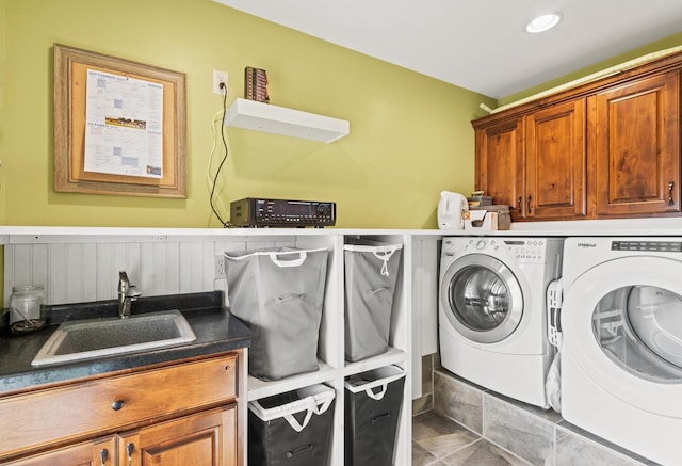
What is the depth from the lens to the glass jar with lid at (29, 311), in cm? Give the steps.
Edge pixels: (27, 284), (27, 332)
True size across the line of sight ≈ 18.4 cm
Size in the image = 332 - 284 = 48 px
Focal length ≈ 370 px
Depth = focal length * true size / size in the image = 370 * 18.4 / 48 = 141.8 cm
